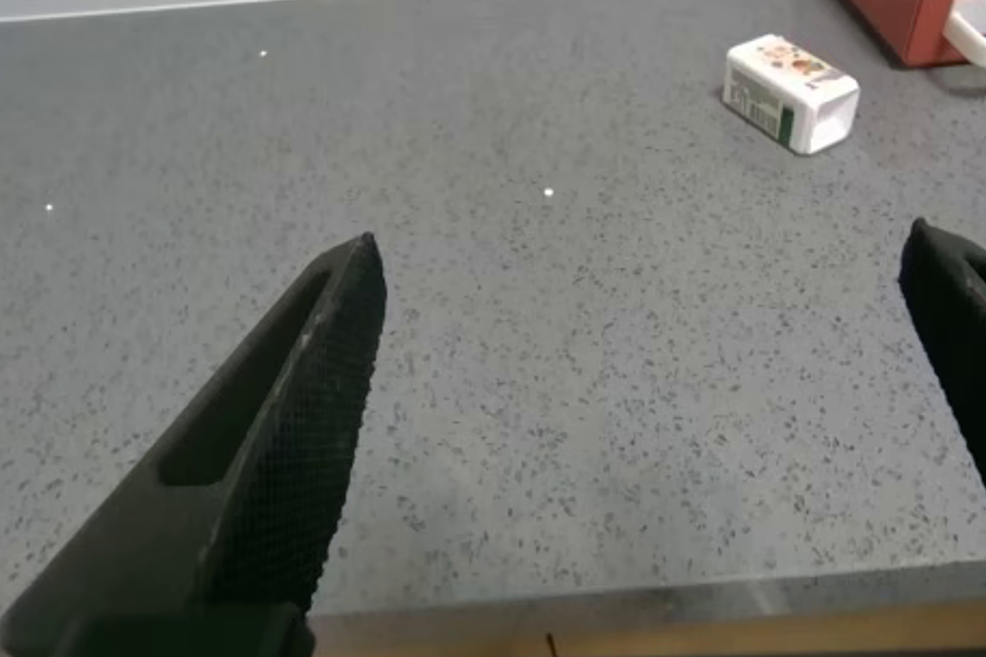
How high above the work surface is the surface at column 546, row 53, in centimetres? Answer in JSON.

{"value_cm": 0.0}

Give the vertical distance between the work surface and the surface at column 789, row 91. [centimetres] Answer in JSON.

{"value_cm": 3.8}

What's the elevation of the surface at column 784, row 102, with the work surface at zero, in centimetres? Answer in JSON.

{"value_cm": 3.0}

